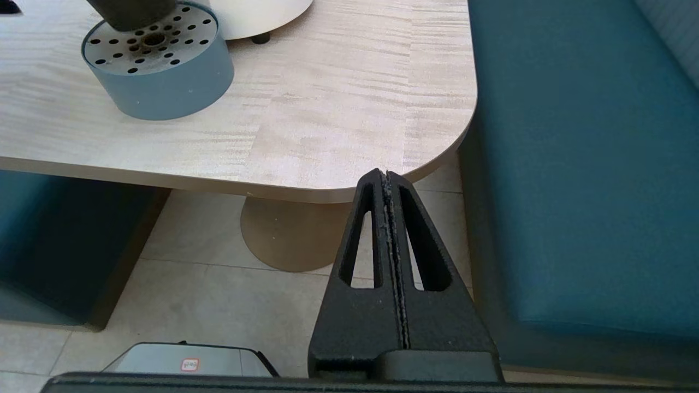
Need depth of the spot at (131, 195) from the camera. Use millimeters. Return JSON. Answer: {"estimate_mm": 920}
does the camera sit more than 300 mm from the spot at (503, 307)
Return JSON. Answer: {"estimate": true}
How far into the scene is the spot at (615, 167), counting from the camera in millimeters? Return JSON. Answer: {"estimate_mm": 621}
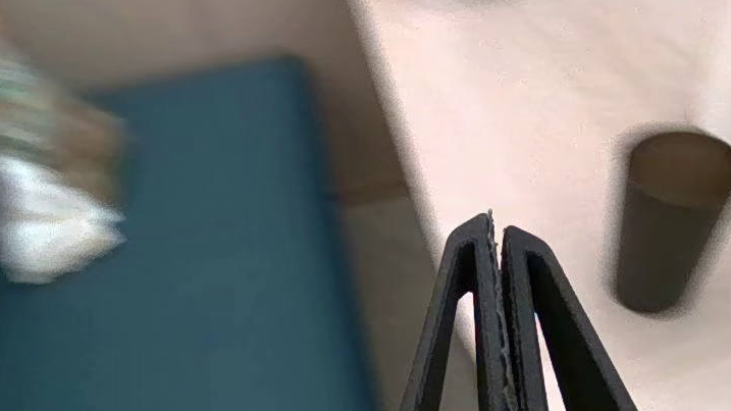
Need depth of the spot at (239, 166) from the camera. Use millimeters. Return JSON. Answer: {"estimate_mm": 1176}
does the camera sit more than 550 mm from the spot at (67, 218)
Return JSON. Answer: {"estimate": true}
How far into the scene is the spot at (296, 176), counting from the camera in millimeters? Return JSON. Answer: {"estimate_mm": 1136}
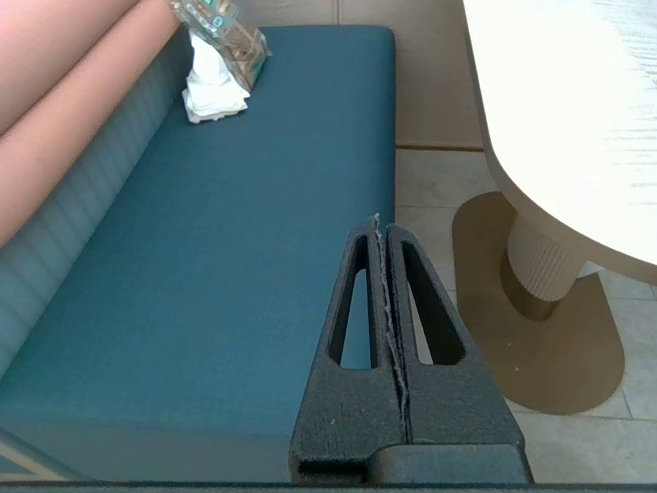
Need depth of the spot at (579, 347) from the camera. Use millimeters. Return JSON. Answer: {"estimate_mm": 1081}
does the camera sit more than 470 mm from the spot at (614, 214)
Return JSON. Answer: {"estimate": false}
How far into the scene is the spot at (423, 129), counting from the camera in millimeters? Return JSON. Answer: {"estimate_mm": 1663}
